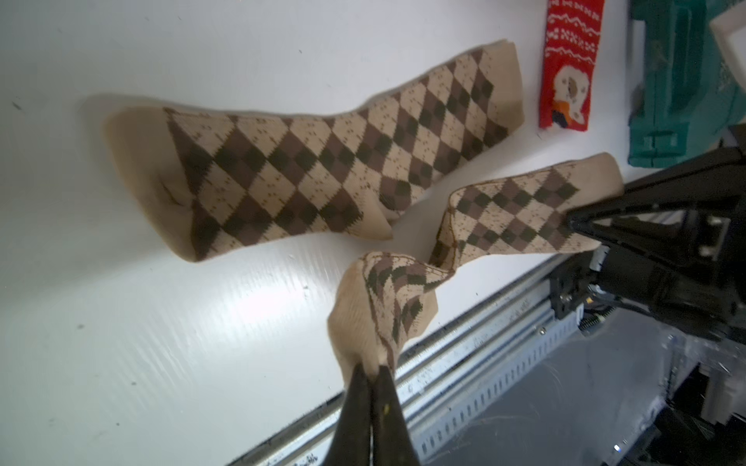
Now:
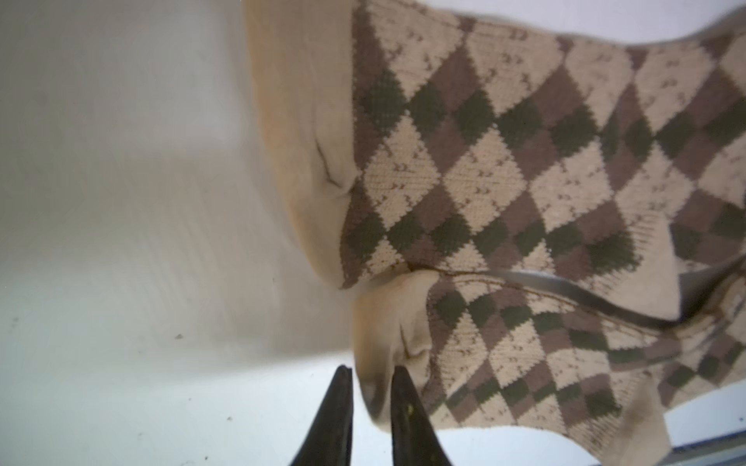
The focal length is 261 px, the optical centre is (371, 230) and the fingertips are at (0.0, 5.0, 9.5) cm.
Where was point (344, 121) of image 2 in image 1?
[177, 171]
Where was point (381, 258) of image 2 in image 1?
[221, 241]
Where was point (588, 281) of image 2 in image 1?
[346, 230]
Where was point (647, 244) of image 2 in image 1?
[363, 206]
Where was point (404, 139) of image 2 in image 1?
[217, 175]
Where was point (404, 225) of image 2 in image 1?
[231, 220]
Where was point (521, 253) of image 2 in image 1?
[306, 223]
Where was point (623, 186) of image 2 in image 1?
[344, 180]
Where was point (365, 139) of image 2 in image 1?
[193, 178]
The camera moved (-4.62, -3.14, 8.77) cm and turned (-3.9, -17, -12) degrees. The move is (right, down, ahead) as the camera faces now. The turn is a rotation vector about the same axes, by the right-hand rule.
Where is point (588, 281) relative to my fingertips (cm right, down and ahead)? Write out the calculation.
Same point in image 1: (346, 230)
Lens distortion: small
With the camera's turn undone = (346, 230) rotated by (3.9, 17, 12) degrees = (426, 215)
Shift in x = 426 − 588 = -162 px
Pixels from centre = 426 − 371 = 55 px
Depth = (focal length × move right − pixels from centre × move ahead) / shift = (261 × (-4.62) − 55 × 8.77) / (-162) = (-1205.82 − 482.35) / (-162) = -1688.17 / (-162) = 10.4 cm
Right of the camera = (x − centre x) × depth / focal length = (588 − 371) × 10.4 / 261 = 8.6 cm
Down from the camera = (y − centre y) × depth / focal length = (281 − 230) × 10.4 / 261 = 2.0 cm
Offset = (right, down, depth) − fingertips = (8.6, 2.0, 10.4) − (0.0, 5.0, 9.5) = (8.6, -3.0, 0.9) cm
If I closed now, would that point be between the fingertips? no
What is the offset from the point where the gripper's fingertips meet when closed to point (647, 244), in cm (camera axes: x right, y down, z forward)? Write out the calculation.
Same point in image 1: (363, 206)
Lens distortion: small
With the camera's turn undone = (363, 206) rotated by (3.9, 17, 12) degrees = (449, 194)
Shift in x = 449 − 647 = -198 px
Pixels from centre = 449 − 371 = 78 px
Depth = (focal length × move right − pixels from centre × move ahead) / shift = (261 × (-4.62) − 78 × 8.77) / (-198) = (-1205.82 − 684.06) / (-198) = -1889.88 / (-198) = 9.5 cm
Right of the camera = (x − centre x) × depth / focal length = (647 − 371) × 9.5 / 261 = 10.0 cm
Down from the camera = (y − centre y) × depth / focal length = (244 − 230) × 9.5 / 261 = 0.5 cm
Offset = (right, down, depth) − fingertips = (10.0, 0.5, 9.5) − (0.0, 5.0, 9.5) = (10.0, -4.5, 0.0) cm
If I closed now, would that point be between the fingertips? no
